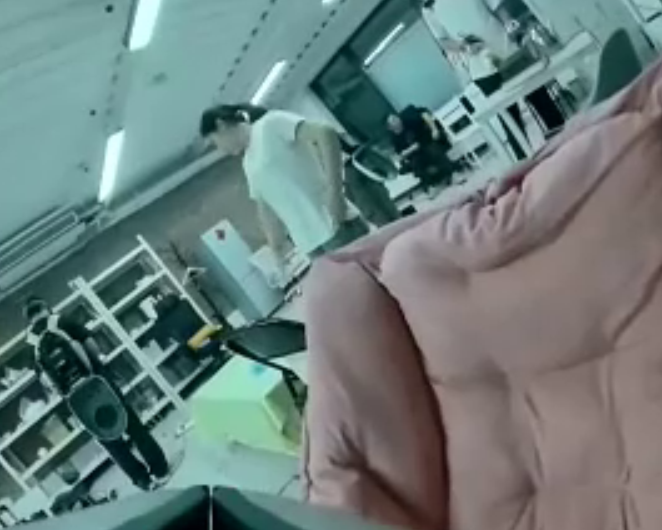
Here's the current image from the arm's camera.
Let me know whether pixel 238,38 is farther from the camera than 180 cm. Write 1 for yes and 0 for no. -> 1
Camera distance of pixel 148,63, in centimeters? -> Depth: 298.7 cm.
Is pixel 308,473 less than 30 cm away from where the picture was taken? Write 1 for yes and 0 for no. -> 0
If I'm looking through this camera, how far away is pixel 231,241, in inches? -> Approximately 200.2 in.
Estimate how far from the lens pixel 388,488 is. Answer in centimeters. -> Roughly 45.2 cm.
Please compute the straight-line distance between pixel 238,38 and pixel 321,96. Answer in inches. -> They're about 63.6 in apart.
